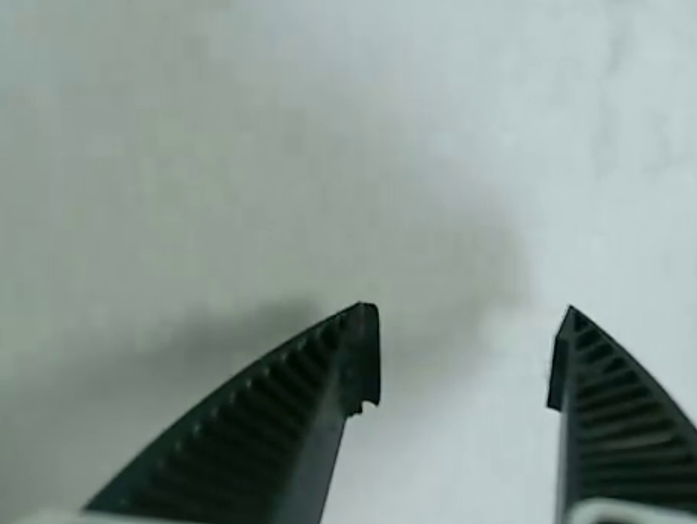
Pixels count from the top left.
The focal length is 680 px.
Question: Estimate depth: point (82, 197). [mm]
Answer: It's roughly 132 mm from the lens.

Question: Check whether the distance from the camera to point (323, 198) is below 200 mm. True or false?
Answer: true

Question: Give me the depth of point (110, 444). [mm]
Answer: I'd estimate 134 mm.

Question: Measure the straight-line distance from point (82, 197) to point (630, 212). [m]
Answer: Around 0.109 m.

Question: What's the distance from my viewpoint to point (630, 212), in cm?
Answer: The camera is 14.1 cm from point (630, 212).

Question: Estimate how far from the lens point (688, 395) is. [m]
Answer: About 0.144 m.

